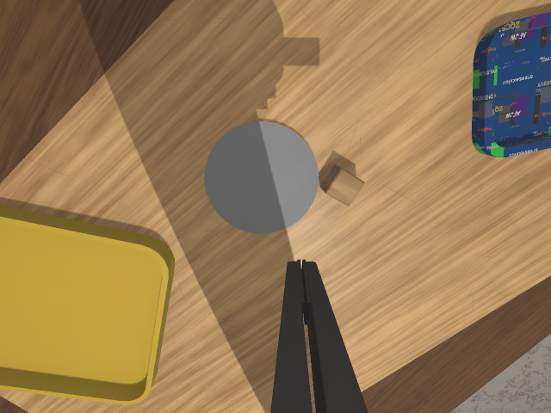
Given the spot at [484, 222] and the tray at [513, 89], return the one farther from the camera.
the spot at [484, 222]
Determine the distance from the coaster at [261, 177] to the cube at [342, 185]. (in inches) No need to be exact. Don't use digits.
two inches
Can you tell how far the cube at [342, 185] is from the camera? (in inches) No need to be exact. Don't use digits.
eight inches
What distance is the coaster at [261, 177] from the camera at? (in inches) No need to be exact. Don't use digits.
eight inches
Estimate depth: the spot at [269, 248]. (in inches) No need to be exact. Don't use digits.
nine inches
distance from camera to the spot at [133, 7]? (in inches) No need to be exact. Don't use digits.
seven inches
Is the camera more than 6 inches away from the spot at [481, 286]? Reply YES or NO.
YES
Depth reading at the spot at [476, 16]? (in inches) No need to be exact. Don't use digits.
seven inches
